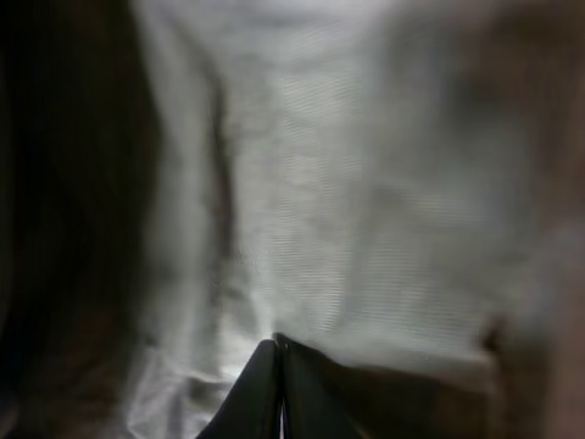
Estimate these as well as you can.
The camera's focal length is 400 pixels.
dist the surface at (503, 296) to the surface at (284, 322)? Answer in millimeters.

48 mm.

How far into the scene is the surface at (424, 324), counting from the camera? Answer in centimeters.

8.4 cm.

